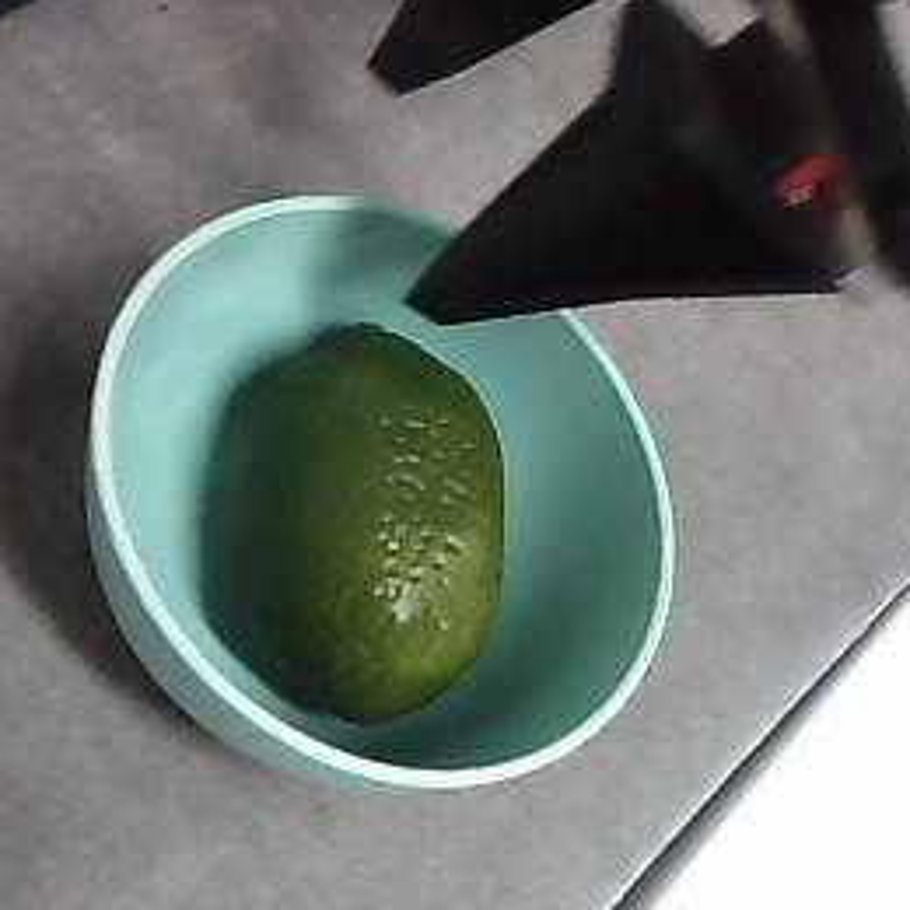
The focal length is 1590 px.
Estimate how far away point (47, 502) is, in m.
0.323
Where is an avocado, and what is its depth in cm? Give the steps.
Pixel: (365, 516)
Endpoints: (372, 330), (372, 722)
Size in the image = 722 - 330 = 392 px
Actual size ≈ 8.0 cm
Distance from the camera = focal length * actual size / size in the image = 1590 * 8.0 / 392 = 32.4 cm
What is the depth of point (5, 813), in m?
0.299
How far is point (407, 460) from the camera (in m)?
0.308
